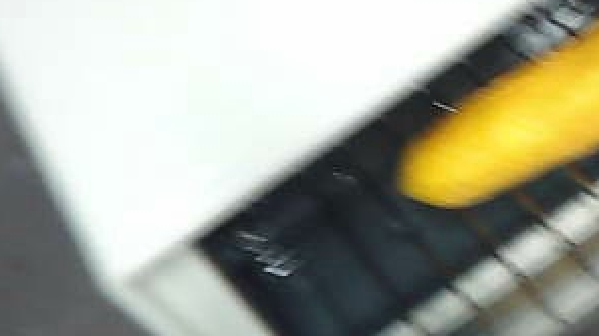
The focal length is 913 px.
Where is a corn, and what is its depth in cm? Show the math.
Position in the image: (559, 97)
Opposite edges: (530, 63), (583, 156)
Size in the image = sqrt((583 - 530)^2 + (156 - 63)^2) = 107 px
Actual size ≈ 3.9 cm
Distance = focal length * actual size / size in the image = 913 * 3.9 / 107 = 33.3 cm
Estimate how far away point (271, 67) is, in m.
0.302
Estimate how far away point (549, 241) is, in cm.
41.3
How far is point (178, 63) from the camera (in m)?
0.319
